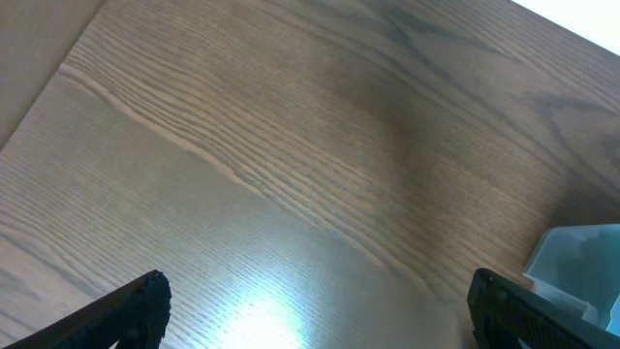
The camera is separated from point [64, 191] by 0.361 m.
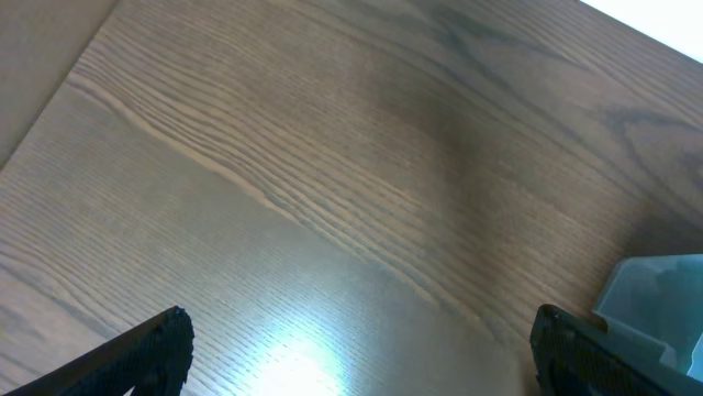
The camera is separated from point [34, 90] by 0.374 m.
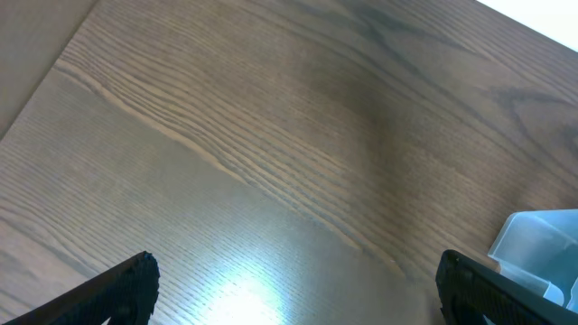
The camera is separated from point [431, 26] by 0.374 m.
